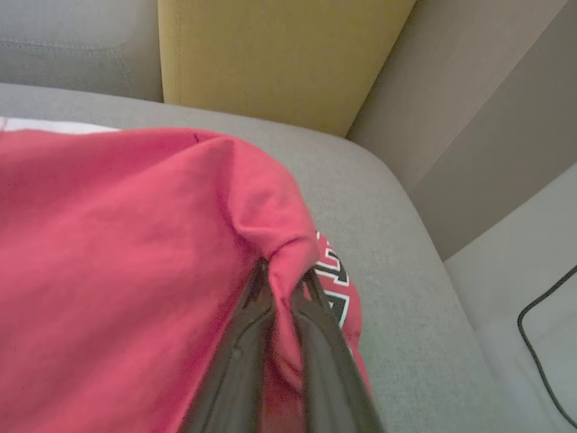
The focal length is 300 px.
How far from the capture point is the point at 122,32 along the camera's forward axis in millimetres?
434

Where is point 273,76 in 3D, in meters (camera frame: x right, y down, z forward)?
(-0.020, -0.183, 0.403)

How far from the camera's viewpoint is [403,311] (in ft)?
0.755

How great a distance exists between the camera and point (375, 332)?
209 mm

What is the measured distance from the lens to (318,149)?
1.161 feet

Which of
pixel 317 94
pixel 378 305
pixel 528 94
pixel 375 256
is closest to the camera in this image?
pixel 378 305

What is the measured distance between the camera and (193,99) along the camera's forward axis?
41.9 centimetres

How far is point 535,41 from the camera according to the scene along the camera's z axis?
0.274 meters

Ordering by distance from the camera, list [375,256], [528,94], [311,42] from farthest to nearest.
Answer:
[311,42] > [528,94] > [375,256]

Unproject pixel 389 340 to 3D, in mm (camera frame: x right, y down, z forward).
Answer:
(72, 89, 208)

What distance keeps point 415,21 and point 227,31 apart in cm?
24.6

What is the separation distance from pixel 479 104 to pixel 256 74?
263 mm

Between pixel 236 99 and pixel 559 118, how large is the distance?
0.383m

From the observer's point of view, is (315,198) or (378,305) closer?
(378,305)

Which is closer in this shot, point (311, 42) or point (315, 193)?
point (315, 193)

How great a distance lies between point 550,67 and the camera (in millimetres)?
286

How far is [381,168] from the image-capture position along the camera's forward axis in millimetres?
377

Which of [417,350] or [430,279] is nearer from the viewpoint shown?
[417,350]

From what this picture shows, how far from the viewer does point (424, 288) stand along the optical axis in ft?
0.832

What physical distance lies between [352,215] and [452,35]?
0.262m

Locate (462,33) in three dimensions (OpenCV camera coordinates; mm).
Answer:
(198, -208, 351)

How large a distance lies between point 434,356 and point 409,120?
32.2cm

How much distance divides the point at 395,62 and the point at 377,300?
0.365 metres
